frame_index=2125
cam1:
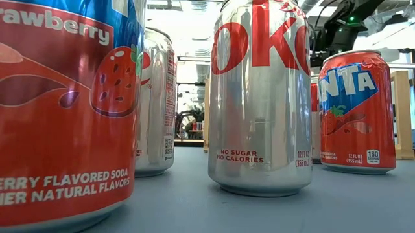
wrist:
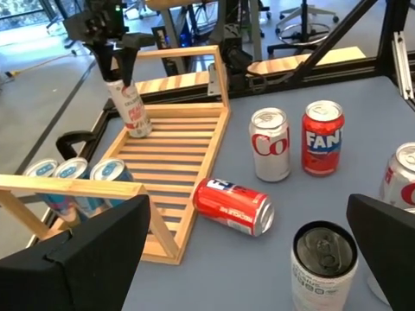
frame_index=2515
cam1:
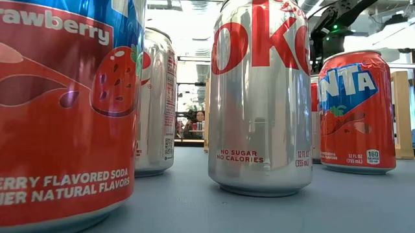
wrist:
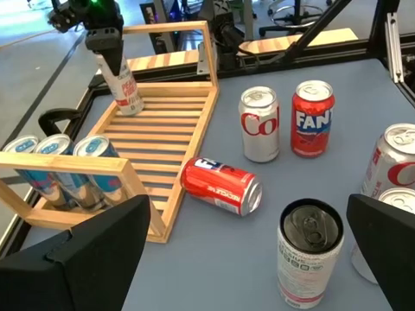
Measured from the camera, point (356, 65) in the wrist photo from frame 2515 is 692 mm away.
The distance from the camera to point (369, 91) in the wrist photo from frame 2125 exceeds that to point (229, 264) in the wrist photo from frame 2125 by 246 mm.
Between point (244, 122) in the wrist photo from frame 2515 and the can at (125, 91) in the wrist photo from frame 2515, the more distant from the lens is the can at (125, 91) in the wrist photo from frame 2515.
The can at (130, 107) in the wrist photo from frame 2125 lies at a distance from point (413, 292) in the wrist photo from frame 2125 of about 590 mm.
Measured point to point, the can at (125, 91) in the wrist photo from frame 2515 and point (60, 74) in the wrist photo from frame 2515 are 2790 mm apart.
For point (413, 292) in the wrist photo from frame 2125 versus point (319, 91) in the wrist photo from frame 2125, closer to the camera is point (413, 292) in the wrist photo from frame 2125.
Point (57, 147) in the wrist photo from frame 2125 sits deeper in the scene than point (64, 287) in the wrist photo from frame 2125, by 592 mm.
